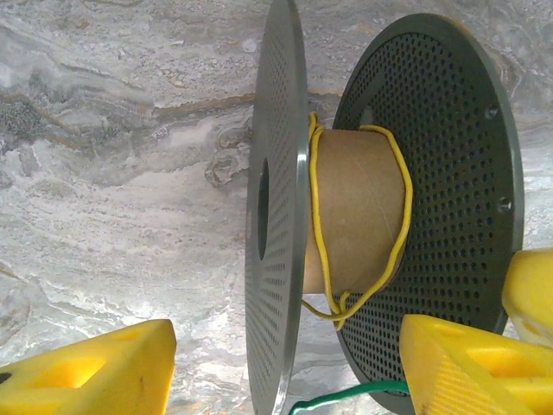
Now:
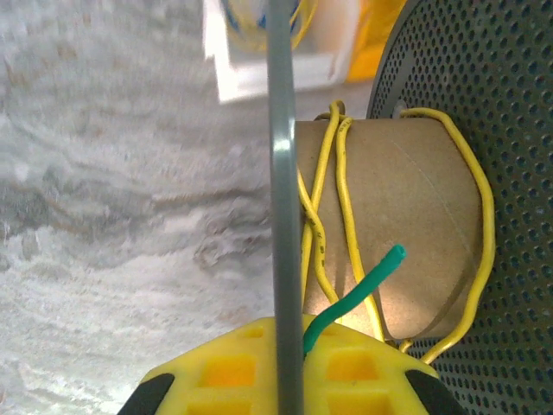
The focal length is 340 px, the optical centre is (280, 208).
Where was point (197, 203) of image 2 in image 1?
[206, 112]
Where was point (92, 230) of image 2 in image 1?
[92, 144]
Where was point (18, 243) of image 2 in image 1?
[16, 158]
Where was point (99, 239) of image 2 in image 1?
[101, 153]
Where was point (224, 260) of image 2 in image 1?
[238, 178]
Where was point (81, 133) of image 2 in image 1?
[64, 26]
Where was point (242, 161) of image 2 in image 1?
[257, 59]
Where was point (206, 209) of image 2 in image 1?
[217, 119]
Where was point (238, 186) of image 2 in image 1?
[253, 90]
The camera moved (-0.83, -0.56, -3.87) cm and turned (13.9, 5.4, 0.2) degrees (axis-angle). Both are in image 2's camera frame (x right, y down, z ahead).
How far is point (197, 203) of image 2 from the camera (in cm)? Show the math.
In image 1: (206, 112)
Lens distortion: small
Corrected for the turn = (206, 112) rotated by (-13.9, -5.4, -0.2) degrees = (175, 196)
Shift in x = 175 − 197 = -22 px
Pixels from centre = 175 − 280 = -105 px
Depth = (focal length × move right − pixels from centre × move ahead) ÷ shift = (340 × (-0.83) − (-105) × (-3.87)) ÷ (-22) = (-282.2 − 406.35) ÷ (-22) = -688.55 ÷ (-22) = 31.3 cm
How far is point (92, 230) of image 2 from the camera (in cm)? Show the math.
In image 1: (92, 144)
Lens distortion: small
Corrected for the turn = (92, 144) rotated by (-13.9, -5.4, -0.2) degrees = (51, 227)
Shift in x = 51 − 92 = -41 px
Pixels from centre = 51 − 280 = -229 px
Depth = (focal length × move right − pixels from centre × move ahead) ÷ shift = (340 × (-0.83) − (-229) × (-3.87)) ÷ (-41) = (-282.2 − 886.23) ÷ (-41) = -1168.43 ÷ (-41) = 28.5 cm
